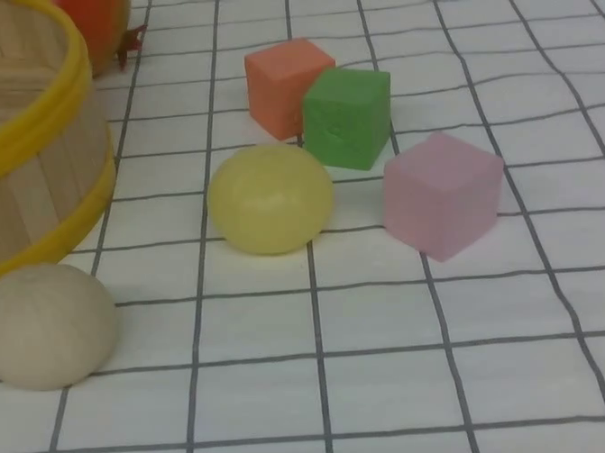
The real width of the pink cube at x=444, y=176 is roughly 5.4 cm.
